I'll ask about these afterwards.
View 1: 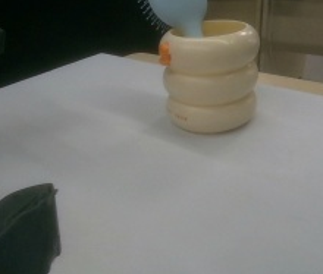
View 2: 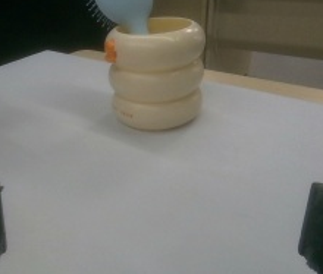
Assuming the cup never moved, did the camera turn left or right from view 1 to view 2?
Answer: right
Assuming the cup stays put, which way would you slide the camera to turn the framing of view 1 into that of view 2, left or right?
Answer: right
